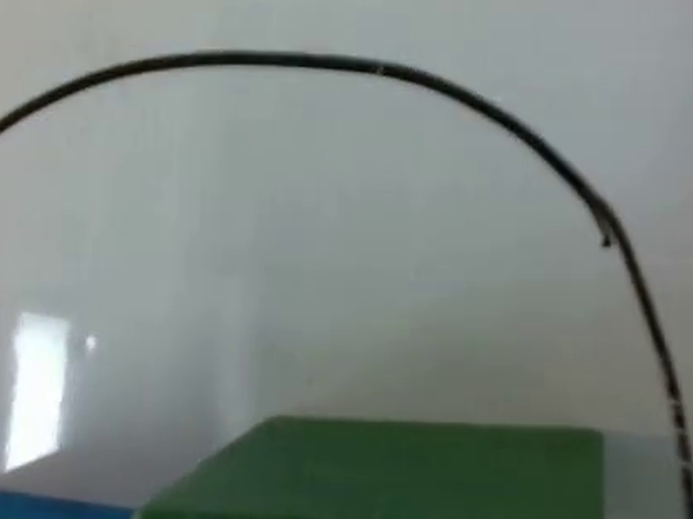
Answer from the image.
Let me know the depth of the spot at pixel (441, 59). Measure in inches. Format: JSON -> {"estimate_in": 5.9}
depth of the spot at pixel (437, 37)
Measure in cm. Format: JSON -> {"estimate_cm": 15.1}
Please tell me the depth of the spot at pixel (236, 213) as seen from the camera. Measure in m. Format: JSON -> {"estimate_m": 0.159}
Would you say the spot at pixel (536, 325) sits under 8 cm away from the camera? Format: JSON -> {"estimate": false}
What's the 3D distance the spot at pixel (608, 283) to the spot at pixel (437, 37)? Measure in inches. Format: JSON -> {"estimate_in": 1.7}
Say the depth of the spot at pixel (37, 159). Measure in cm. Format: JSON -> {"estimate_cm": 16.8}
